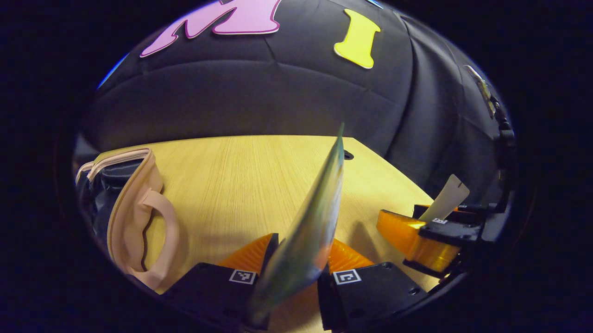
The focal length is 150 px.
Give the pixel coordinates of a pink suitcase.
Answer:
[134,217]

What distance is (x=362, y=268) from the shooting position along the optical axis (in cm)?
6.7

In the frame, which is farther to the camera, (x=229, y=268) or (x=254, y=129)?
(x=254, y=129)

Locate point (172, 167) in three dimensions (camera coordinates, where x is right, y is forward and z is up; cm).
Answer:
(-25.0, 22.2, 0.4)

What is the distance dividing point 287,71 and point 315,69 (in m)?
0.070

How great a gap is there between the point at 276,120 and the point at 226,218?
29.5 cm

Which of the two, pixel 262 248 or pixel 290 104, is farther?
pixel 290 104

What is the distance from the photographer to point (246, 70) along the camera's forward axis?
0.863ft

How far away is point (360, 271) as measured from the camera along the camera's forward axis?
2.52 inches

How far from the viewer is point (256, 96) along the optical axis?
31.3cm

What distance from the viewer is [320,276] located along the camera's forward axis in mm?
73

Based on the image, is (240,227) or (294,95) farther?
(294,95)

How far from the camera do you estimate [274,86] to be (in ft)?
0.972

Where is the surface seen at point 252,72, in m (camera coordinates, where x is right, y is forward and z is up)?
(-0.103, 0.267, 0.257)

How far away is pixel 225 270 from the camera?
0.207ft

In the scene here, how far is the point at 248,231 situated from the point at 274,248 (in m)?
0.074

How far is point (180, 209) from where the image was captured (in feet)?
0.533

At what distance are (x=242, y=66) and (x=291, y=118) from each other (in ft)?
0.663
